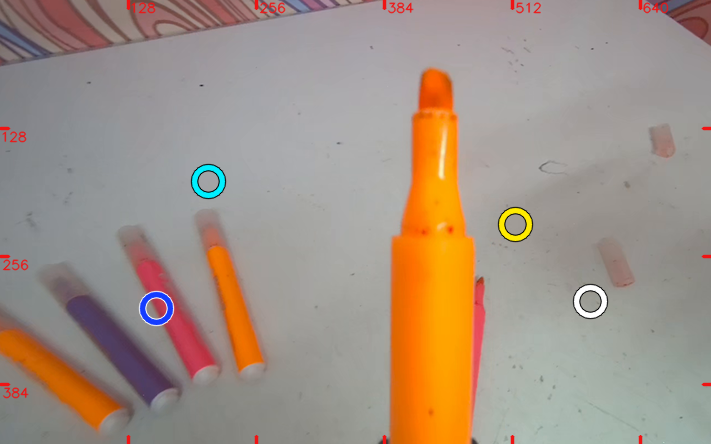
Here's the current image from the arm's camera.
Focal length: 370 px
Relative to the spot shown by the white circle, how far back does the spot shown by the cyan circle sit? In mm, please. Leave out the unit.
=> 88
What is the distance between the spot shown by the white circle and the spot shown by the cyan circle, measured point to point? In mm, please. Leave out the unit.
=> 332
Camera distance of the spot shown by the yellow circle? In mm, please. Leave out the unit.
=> 308
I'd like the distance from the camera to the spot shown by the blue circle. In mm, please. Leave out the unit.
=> 273
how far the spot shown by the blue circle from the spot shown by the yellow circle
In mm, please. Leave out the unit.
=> 280
